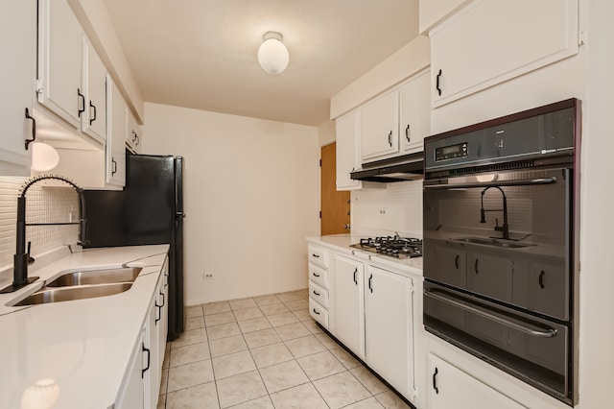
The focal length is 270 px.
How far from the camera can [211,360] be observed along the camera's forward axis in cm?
230

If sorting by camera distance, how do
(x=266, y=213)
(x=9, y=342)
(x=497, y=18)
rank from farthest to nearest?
(x=266, y=213) > (x=497, y=18) > (x=9, y=342)

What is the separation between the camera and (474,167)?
4.11ft

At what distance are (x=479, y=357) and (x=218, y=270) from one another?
3.10 meters

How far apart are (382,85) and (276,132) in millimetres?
1952

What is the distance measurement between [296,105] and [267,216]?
61.8 inches

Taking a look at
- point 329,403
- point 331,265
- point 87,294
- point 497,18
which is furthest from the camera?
point 331,265

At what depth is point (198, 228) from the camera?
3.54m

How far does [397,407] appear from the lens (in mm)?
1769

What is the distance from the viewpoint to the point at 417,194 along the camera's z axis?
2.43 m

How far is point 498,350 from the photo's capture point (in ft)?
3.77

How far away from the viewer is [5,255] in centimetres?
145

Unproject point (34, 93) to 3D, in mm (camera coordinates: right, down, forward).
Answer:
(-980, -398, 985)

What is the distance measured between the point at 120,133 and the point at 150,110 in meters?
1.37

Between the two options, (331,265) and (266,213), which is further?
(266,213)

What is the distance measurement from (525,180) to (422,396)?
1343 millimetres

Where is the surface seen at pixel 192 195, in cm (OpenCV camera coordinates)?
(-147, -12, 352)

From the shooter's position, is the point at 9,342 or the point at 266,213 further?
the point at 266,213

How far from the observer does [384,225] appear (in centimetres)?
281

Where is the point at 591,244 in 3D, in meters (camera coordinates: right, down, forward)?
(0.97, 0.14, 0.94)

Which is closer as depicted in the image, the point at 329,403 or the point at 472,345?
the point at 472,345

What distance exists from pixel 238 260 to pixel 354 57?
281cm

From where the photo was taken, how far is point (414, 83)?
2.08 meters
